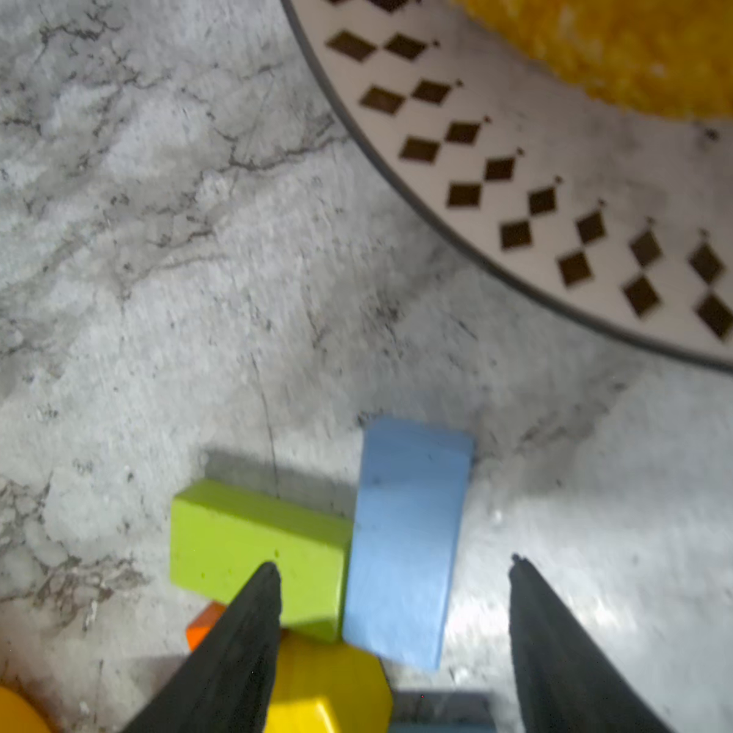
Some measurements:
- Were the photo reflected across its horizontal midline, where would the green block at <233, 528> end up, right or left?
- Left.
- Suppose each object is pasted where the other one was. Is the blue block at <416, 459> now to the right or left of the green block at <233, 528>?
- Left.
